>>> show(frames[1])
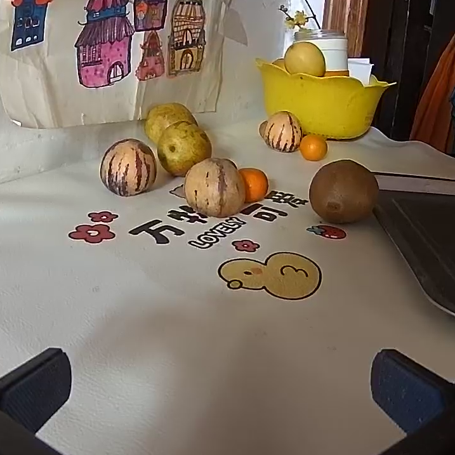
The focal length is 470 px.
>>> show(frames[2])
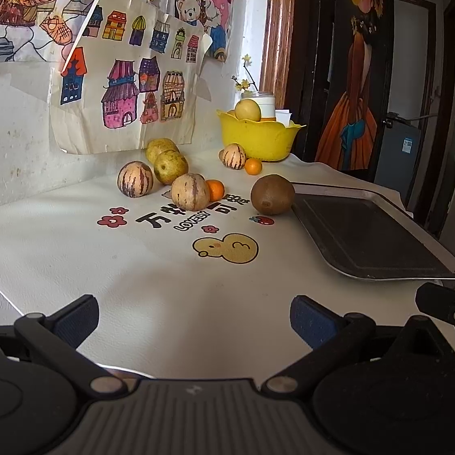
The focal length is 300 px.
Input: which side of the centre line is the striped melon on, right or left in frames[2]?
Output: left
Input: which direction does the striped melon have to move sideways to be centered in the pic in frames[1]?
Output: right
